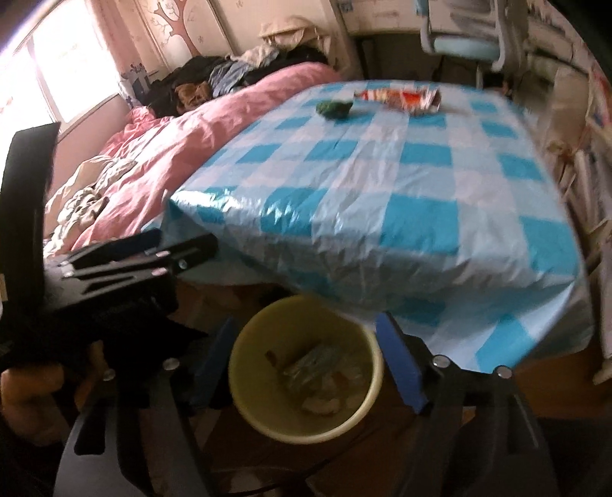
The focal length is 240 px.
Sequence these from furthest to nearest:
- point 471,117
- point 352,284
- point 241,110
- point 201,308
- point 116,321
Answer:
point 241,110, point 201,308, point 471,117, point 352,284, point 116,321

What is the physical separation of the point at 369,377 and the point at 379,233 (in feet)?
1.15

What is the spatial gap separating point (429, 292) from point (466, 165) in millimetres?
131

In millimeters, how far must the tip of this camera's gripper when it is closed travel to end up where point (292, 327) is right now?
279

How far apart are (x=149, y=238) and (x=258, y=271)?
0.643ft

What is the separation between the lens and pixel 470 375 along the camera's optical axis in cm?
6.1

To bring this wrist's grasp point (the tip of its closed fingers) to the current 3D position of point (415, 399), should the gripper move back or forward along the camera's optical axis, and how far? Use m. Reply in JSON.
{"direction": "back", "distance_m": 0.065}

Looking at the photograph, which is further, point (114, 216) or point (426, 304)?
point (114, 216)

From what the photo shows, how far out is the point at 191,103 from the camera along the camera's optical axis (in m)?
0.89

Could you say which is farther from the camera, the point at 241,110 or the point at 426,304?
the point at 241,110

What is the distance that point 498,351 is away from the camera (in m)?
0.13

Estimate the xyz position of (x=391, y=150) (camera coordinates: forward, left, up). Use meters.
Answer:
(0.224, -0.092, 0.114)

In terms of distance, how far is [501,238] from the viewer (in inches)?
4.70

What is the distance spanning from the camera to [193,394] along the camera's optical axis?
6.4cm

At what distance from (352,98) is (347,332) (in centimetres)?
45.1

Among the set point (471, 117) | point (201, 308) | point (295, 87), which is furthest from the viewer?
point (295, 87)

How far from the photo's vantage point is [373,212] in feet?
0.55

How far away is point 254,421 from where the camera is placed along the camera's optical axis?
0.799 feet

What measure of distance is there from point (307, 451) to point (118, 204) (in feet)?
1.96

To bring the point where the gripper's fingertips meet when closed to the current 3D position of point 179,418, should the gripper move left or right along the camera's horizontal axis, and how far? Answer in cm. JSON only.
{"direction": "left", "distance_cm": 3.8}

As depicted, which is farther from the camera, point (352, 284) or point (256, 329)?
point (256, 329)

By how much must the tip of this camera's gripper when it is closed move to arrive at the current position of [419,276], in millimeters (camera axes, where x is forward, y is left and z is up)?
(26, -80, 22)

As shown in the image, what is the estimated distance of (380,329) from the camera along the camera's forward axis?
0.360ft

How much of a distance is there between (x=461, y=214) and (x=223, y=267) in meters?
0.32

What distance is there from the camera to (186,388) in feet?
0.22

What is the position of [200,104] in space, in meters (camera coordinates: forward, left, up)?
(0.884, 0.512, 0.741)

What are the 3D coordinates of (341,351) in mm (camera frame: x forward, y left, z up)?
(443, -71, -191)
